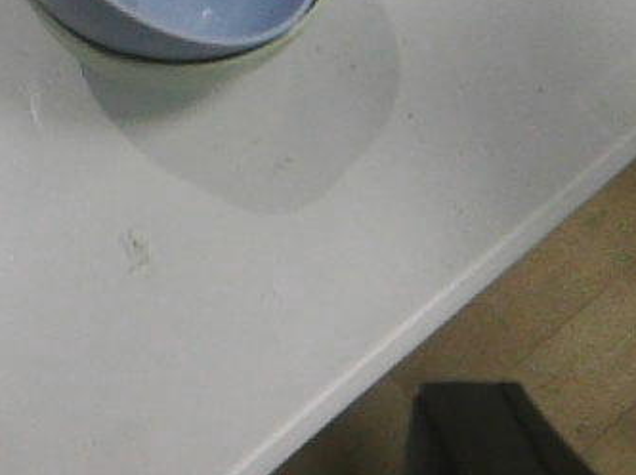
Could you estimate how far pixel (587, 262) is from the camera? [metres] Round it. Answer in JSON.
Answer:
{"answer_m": 1.32}
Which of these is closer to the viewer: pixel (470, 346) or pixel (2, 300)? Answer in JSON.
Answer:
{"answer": "pixel (2, 300)"}
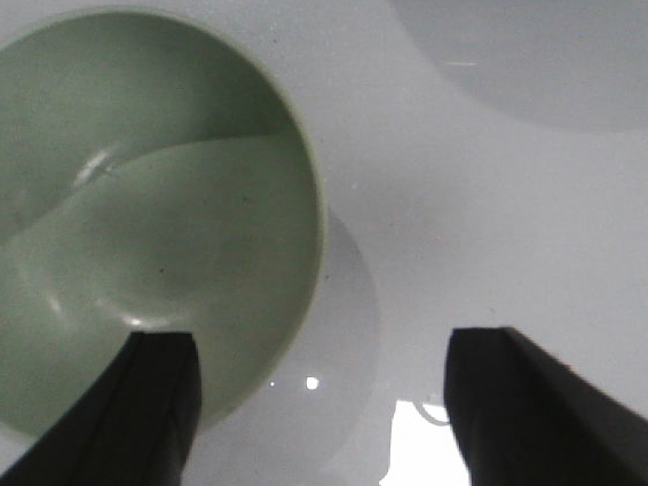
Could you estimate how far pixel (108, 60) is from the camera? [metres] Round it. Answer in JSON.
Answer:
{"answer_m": 0.20}
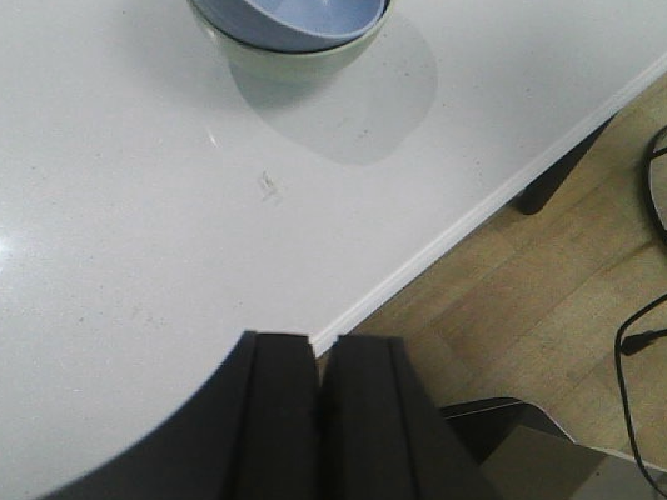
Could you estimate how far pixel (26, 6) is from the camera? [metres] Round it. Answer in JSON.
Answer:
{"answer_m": 0.41}
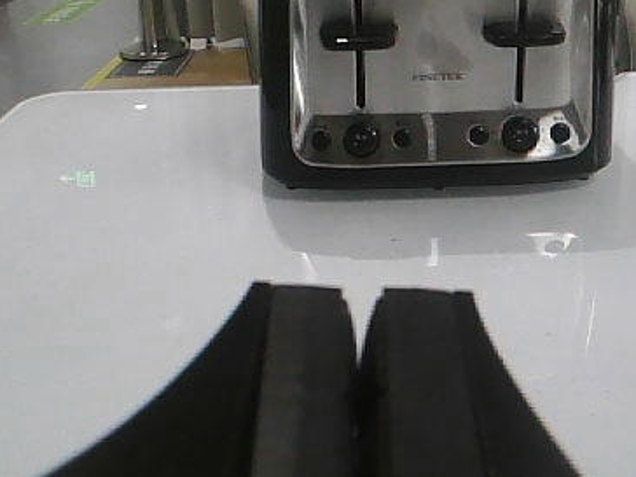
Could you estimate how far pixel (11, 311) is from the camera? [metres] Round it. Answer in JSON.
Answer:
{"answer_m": 0.53}
